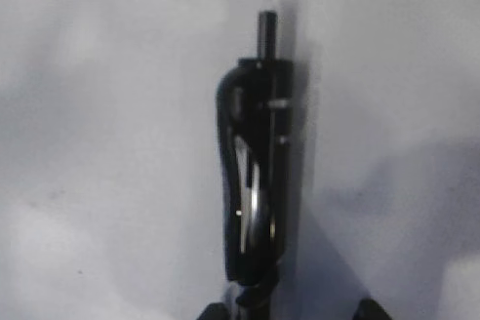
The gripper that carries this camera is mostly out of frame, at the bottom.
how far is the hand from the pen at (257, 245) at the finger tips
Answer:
Approximately 2.7 centimeters.
